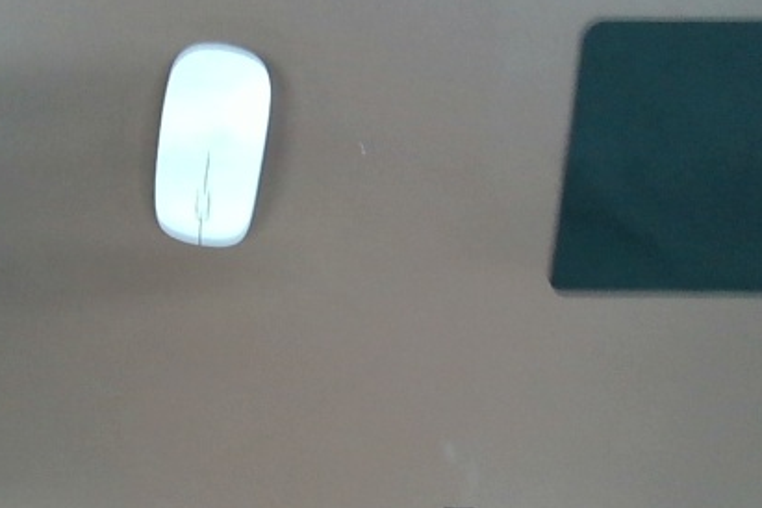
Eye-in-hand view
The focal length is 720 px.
Question: What's the depth to the mouse?
A) 203 mm
B) 103 mm
C) 794 mm
D) 402 mm
Answer: D

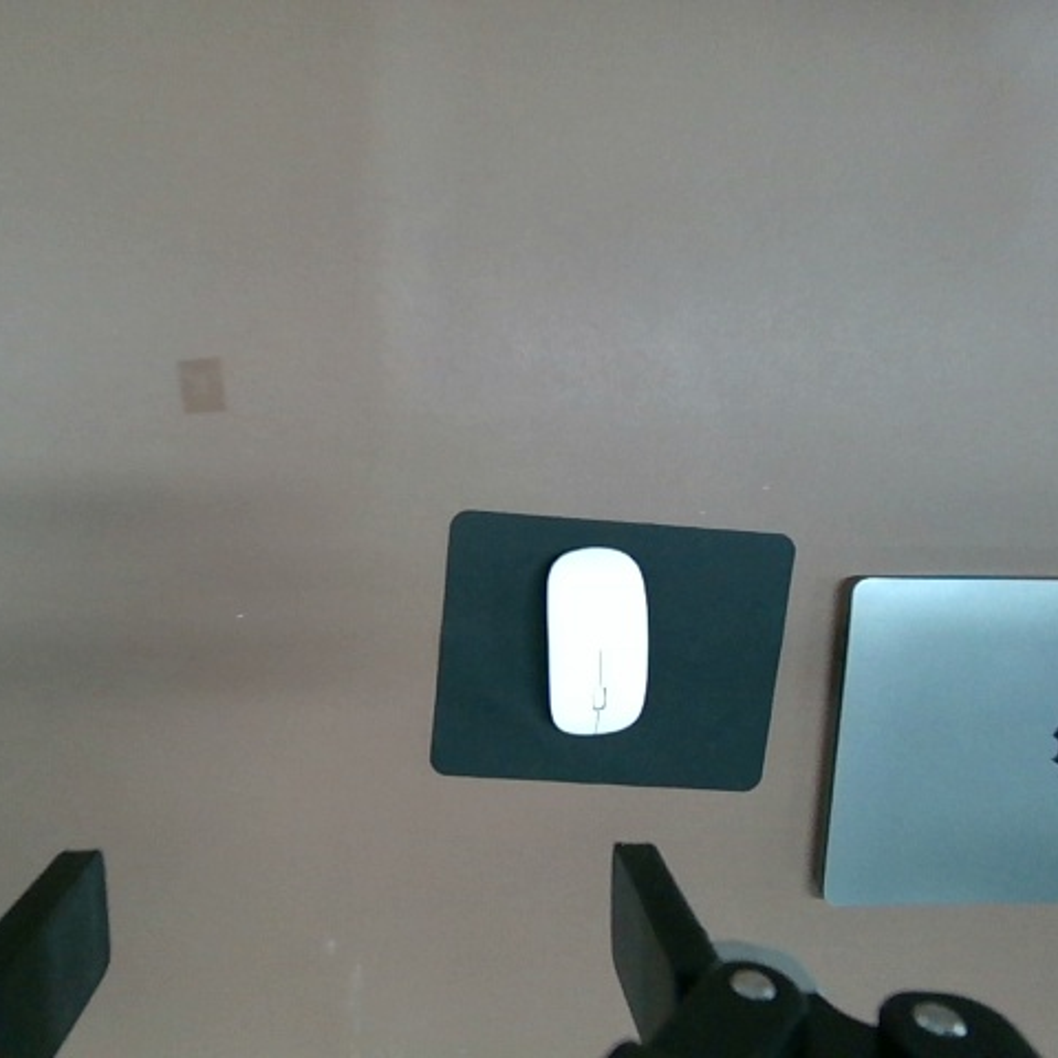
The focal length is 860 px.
Question: What's the depth to the mouse?
A) 496 mm
B) 802 mm
Answer: A

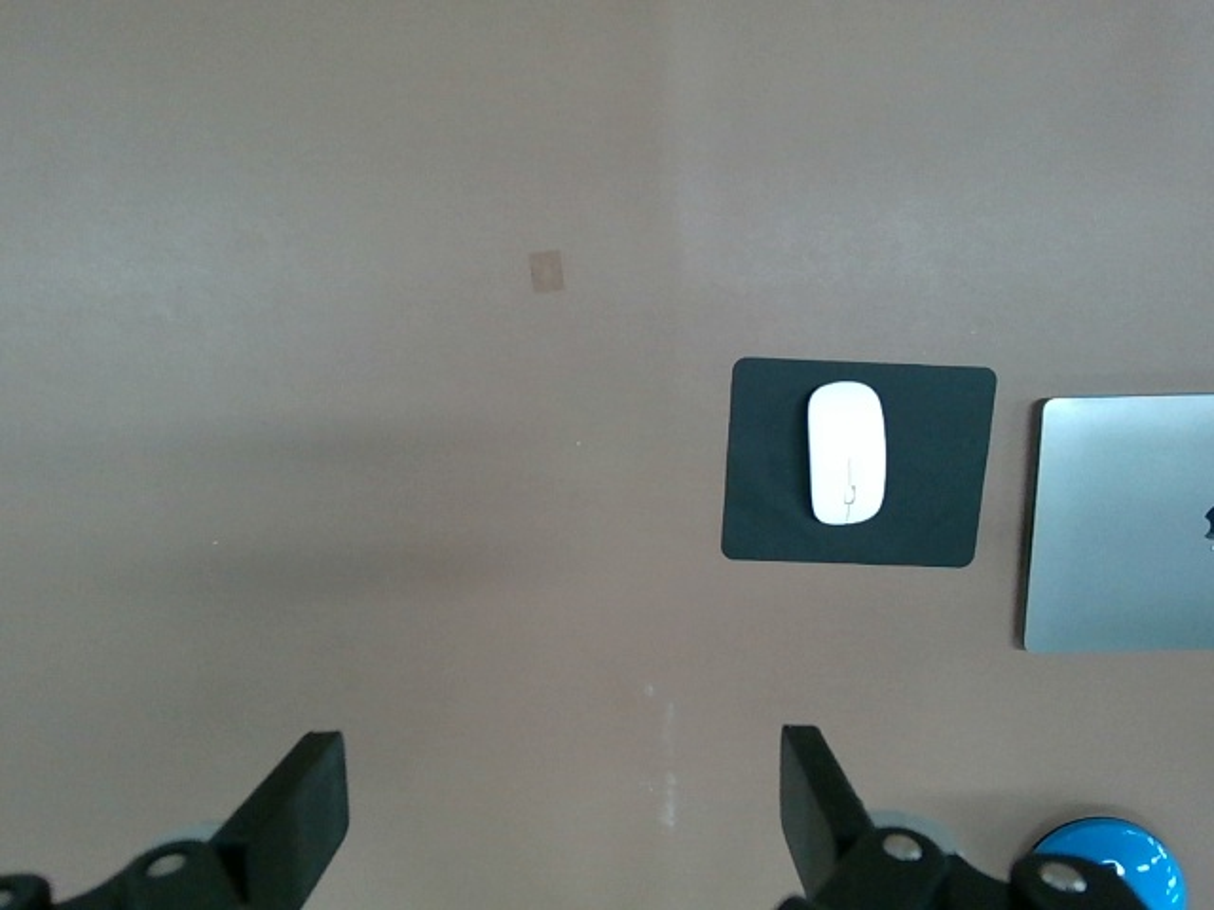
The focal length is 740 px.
Question: What's the depth to the mouse?
A) 338 mm
B) 565 mm
C) 943 mm
Answer: B

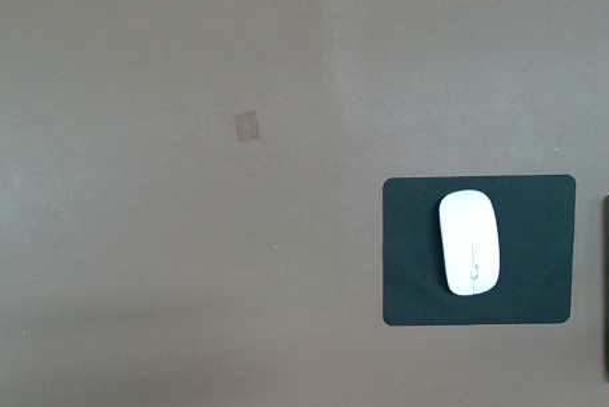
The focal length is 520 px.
Question: What's the depth to the mouse at (468, 218)?
A) 995 mm
B) 1814 mm
C) 546 mm
Answer: C

